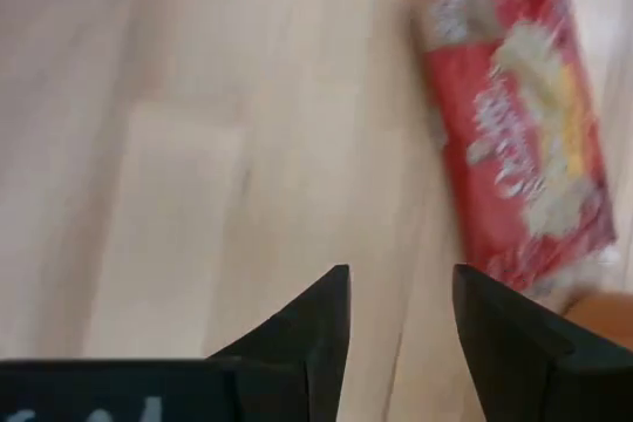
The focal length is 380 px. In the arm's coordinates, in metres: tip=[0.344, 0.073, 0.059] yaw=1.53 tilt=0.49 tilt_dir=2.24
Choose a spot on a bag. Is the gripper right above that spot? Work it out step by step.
Bag: at (531, 140)
Where the gripper would land: (338, 246)
Offset right in the image ≈ 0.102 m
Offset up in the image ≈ 0.052 m
Image right, in the arm's axes = (cos(yaw), sin(yaw)) = (cos(1.53), sin(1.53)) = (0.041, 0.999)
Image up, in the arm's axes = (-sin(yaw), cos(yaw)) = (-0.999, 0.041)
Move = offset right × image right + offset up × image up = 0.102 × (0.041, 0.999) + 0.052 × (-0.999, 0.041) = (-0.048, 0.104) m
Goal = tip + move = (0.344, 0.073) + (-0.048, 0.104) = (0.296, 0.177) m
Length of the move = √((-0.048)² + 0.104²) = 0.115 m
Lined up (within 0.02 m)? 0.115 ≥ 0.02, so no
